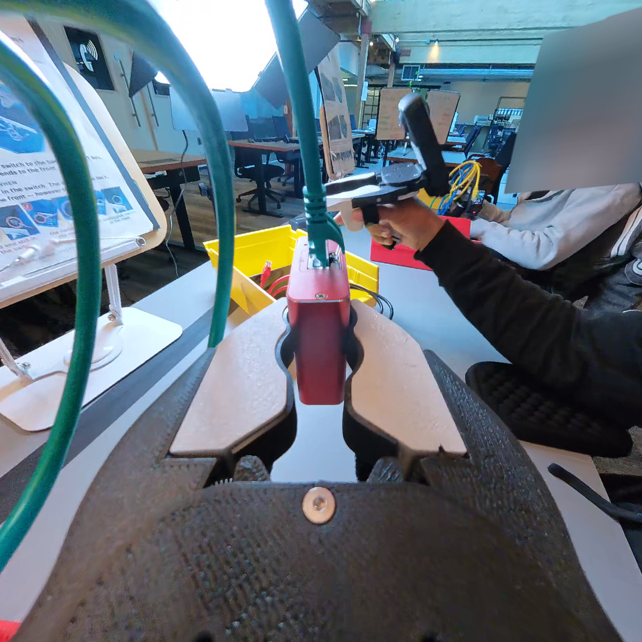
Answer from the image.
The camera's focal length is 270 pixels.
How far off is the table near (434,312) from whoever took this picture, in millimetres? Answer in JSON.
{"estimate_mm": 561}
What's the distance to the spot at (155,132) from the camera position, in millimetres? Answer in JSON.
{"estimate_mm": 4474}
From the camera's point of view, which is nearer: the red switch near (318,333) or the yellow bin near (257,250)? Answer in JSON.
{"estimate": "red switch"}
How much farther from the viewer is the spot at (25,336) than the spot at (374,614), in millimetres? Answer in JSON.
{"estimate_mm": 1400}
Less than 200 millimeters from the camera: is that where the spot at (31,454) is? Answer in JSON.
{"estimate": false}
